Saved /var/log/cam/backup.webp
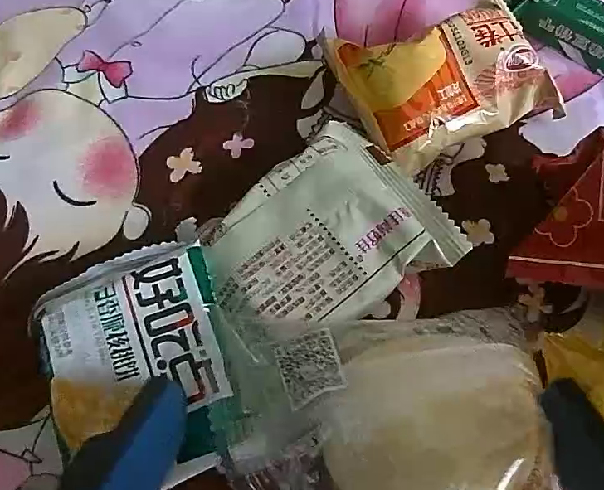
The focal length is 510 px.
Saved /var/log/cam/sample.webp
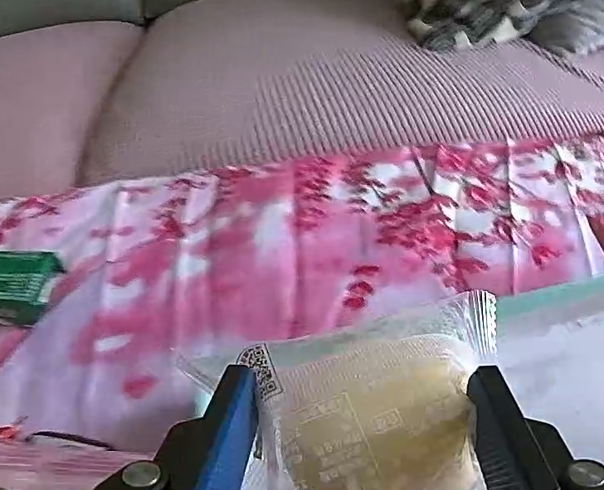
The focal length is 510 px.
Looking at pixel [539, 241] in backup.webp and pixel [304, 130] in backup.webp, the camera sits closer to pixel [539, 241] in backup.webp.
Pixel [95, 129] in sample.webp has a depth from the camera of 20.0 inches.
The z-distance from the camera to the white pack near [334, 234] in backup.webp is 5.9 inches.
